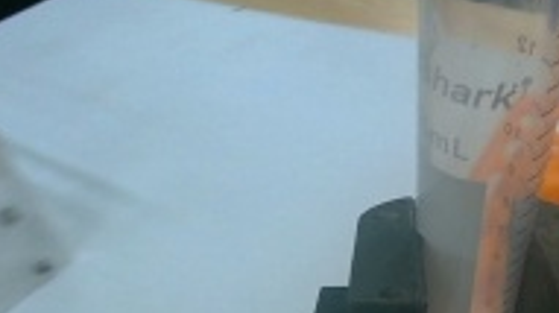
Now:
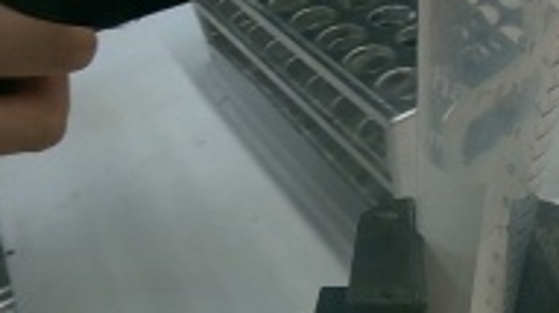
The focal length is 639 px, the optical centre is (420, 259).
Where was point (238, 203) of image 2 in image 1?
out of view
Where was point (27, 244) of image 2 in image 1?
out of view
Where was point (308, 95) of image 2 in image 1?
out of view
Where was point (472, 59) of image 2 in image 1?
moved
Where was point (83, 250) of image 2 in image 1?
out of view
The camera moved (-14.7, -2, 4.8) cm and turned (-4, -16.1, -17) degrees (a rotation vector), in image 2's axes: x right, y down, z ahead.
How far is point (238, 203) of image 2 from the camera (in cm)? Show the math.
Match in image 1: out of view, so can't triangulate
Depth by eye: about 30.3 cm
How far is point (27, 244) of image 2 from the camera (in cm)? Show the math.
Match in image 1: out of view, so can't triangulate
Depth by eye: about 29.8 cm
